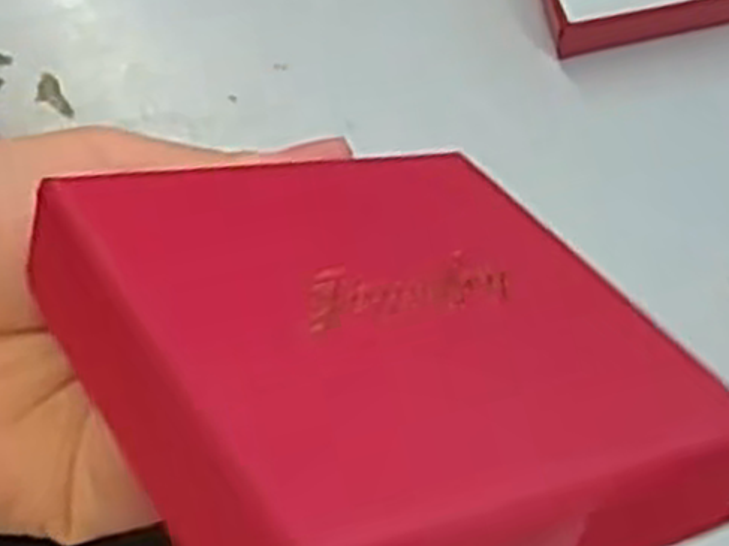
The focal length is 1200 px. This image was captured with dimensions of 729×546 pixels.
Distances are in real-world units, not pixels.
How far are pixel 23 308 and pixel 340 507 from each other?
8.8cm

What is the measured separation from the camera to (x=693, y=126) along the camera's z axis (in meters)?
0.330

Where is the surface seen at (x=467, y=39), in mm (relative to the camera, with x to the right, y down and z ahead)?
(30, -69, 349)

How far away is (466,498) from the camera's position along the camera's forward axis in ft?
0.518

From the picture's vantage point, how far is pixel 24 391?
0.212 m

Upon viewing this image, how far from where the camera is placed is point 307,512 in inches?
5.86

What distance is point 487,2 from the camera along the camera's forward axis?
1.150ft

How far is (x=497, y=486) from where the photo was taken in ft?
0.531

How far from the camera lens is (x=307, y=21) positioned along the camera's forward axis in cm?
36.1

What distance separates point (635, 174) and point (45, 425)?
7.20 inches

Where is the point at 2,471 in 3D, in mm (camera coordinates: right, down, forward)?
(-60, 33, 207)

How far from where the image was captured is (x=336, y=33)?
1.177 feet

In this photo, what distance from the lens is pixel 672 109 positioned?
1.090 ft

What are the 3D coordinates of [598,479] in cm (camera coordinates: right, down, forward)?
(3.3, 2.9, 17.2)
